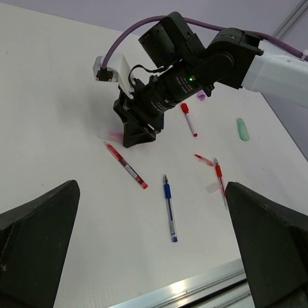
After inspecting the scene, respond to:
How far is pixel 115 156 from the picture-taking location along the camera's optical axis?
48.9 cm

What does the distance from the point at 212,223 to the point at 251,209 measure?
409 millimetres

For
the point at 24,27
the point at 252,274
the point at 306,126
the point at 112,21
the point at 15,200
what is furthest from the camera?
the point at 306,126

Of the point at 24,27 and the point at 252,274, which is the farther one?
the point at 24,27

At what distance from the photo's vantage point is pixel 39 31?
610 mm

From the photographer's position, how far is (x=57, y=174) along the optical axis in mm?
421

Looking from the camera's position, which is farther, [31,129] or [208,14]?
[208,14]

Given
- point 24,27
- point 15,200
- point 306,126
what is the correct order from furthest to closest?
point 306,126 → point 24,27 → point 15,200

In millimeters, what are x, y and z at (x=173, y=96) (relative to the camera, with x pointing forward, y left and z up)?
(408, -32, 94)

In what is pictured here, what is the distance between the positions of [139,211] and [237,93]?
1.981ft

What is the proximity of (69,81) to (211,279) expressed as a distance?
0.491 m

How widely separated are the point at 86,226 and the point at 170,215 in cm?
15.5

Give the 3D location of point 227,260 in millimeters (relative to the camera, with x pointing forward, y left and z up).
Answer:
(464, -138, -201)

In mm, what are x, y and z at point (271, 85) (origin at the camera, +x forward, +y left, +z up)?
(337, -161, 93)

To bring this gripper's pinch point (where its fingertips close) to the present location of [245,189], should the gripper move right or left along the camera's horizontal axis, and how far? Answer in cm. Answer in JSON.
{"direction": "right", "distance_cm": 4.6}

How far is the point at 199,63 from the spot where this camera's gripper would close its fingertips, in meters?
0.263

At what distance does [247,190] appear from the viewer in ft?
0.407

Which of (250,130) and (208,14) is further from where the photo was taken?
(208,14)

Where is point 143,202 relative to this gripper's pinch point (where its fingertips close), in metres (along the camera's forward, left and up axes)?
(0.312, 0.020, -0.067)

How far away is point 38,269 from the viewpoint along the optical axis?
0.319 ft

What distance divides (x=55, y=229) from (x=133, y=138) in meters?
0.378

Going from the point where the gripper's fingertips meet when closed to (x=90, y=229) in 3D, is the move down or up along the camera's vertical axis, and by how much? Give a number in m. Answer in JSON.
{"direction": "down", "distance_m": 0.098}

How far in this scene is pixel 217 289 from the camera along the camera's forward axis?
42.5 cm

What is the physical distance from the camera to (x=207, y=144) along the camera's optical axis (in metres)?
0.633

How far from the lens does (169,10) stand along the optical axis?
0.761 metres

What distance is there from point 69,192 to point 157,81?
31.5cm

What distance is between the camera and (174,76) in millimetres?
386
